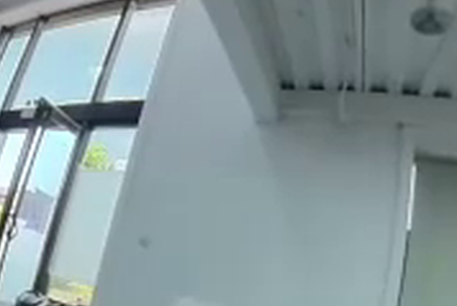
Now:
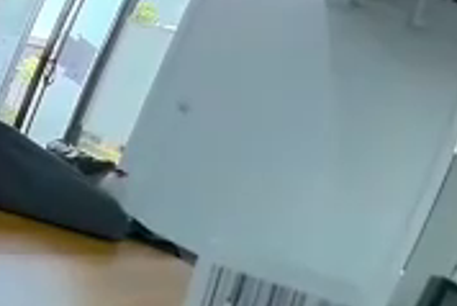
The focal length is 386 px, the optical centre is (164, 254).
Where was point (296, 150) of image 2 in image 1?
[258, 264]
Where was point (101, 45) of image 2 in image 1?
[57, 193]
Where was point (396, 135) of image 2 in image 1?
[349, 227]
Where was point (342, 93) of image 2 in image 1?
[290, 201]
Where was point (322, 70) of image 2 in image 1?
[266, 184]
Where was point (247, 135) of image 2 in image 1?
[209, 258]
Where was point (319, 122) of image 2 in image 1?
[274, 232]
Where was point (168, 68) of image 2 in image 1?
[122, 207]
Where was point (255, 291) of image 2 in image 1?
moved
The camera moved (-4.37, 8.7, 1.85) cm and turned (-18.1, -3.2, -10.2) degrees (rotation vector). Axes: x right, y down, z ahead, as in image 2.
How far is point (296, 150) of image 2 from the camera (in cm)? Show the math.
Same point in image 1: (258, 264)
Lens distortion: too large to triangulate
Depth by eye ≈ 261.9 cm
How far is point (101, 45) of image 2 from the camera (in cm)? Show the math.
Same point in image 1: (57, 193)
Lens distortion: too large to triangulate
Depth by eye ≈ 358.7 cm
